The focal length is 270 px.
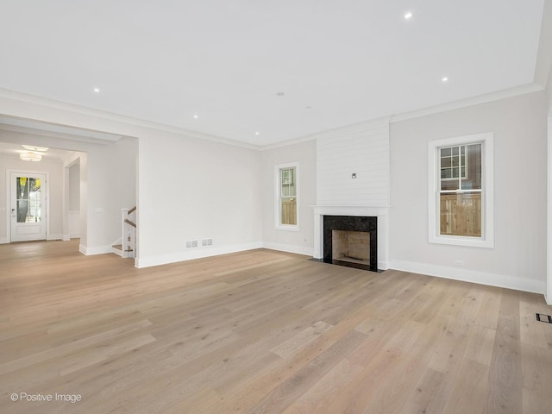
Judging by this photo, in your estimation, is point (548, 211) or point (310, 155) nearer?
point (548, 211)

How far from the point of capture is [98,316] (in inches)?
120

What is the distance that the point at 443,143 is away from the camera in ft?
14.7

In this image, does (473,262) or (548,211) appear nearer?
(548,211)

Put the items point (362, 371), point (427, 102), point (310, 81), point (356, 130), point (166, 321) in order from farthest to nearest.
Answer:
point (356, 130)
point (427, 102)
point (310, 81)
point (166, 321)
point (362, 371)

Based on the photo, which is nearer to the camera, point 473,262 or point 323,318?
point 323,318

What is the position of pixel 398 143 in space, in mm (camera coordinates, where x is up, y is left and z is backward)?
(1201, -2328, -5027)

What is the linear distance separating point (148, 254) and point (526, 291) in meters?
6.37

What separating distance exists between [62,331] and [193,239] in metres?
3.53

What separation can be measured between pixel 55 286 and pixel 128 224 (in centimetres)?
268

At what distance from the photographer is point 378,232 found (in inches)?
202

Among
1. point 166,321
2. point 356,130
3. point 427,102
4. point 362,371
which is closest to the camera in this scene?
point 362,371

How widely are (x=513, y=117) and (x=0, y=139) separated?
32.7 feet

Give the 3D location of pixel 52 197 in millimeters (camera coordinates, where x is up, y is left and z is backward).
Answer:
(331, 8191, -9711)

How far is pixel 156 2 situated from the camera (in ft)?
7.20

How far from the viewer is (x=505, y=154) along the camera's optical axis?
3932mm

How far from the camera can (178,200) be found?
590 centimetres

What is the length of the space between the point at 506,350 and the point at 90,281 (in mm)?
5534

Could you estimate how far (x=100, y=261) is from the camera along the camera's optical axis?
597cm

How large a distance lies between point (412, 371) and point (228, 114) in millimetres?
4568

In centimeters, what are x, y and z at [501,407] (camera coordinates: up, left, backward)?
(-126, -141, -166)

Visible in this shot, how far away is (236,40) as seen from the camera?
271 cm

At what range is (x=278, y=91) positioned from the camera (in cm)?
396
